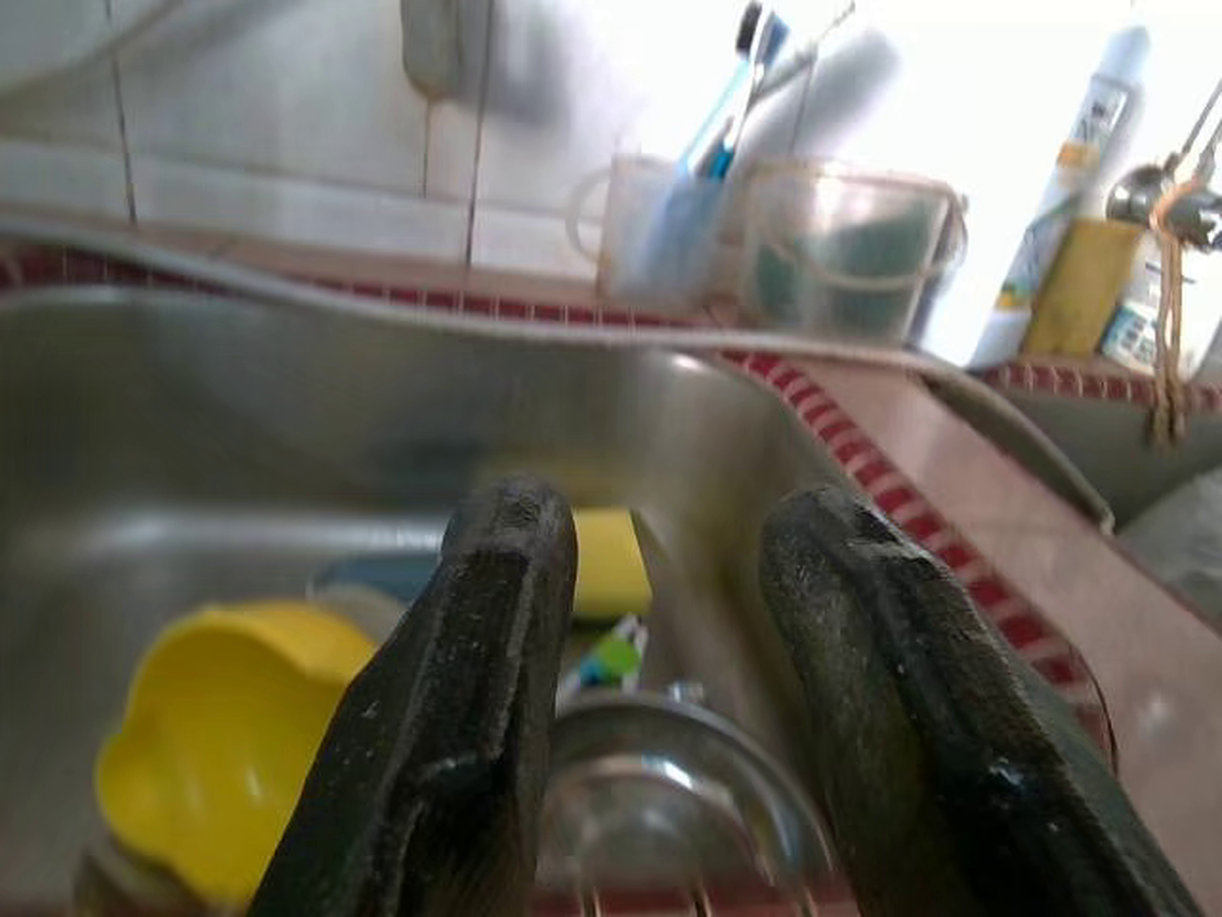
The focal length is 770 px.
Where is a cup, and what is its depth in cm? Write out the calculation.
Location: (212, 736)
Edges: (155, 861), (284, 601)
Size in the image = √((284 - 155)² + (861 - 601)²) = 290 px
Real size ≈ 9.8 cm
Depth = focal length · real size / size in the image = 770 · 9.8 / 290 = 26.0 cm
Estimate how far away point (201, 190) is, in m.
0.429
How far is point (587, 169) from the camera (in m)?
0.462
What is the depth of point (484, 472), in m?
0.445
